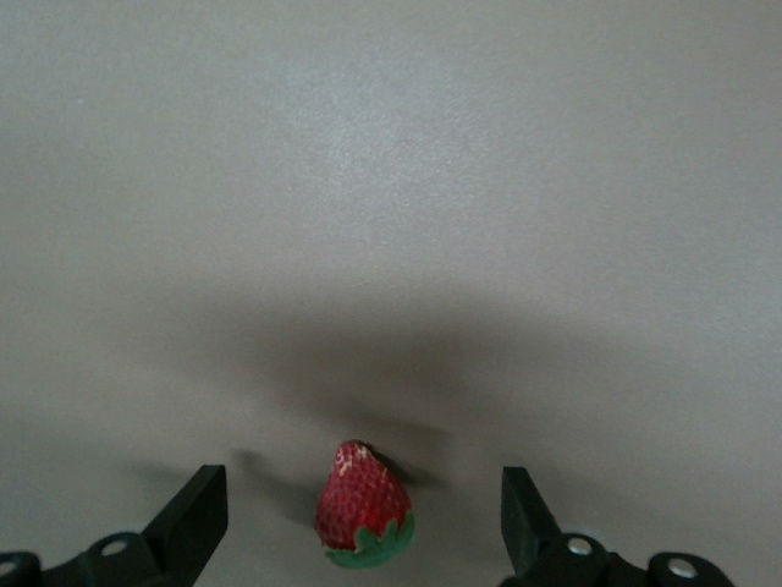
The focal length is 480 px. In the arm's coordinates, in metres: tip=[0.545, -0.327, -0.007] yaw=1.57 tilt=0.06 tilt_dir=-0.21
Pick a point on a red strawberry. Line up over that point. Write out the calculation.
Red strawberry: pixel (364, 525)
Going straight down, the gripper lands at: (365, 478)
Gap right in the picture ≈ 0.001 m
Gap up in the picture ≈ -0.004 m
Picture right, in the arm's axes = (cos(yaw), sin(yaw)) = (cos(1.57), sin(1.57)) = (0.001, 1.000)
Picture up, in the arm's axes = (-sin(yaw), cos(yaw)) = (-1.000, 0.001)
Move = gap right · picture right + gap up · picture up = 0.001 · (0.001, 1.000) + (-0.004) · (-1.000, 0.001) = (0.004, 0.001) m
Target = tip + move = (0.545, -0.327) + (0.004, 0.001) = (0.549, -0.326) m
Distance to move = √(0.004² + 0.001²) = 0.004 m
Already lined up (within 0.02 m)? 0.004 < 0.02, so yes
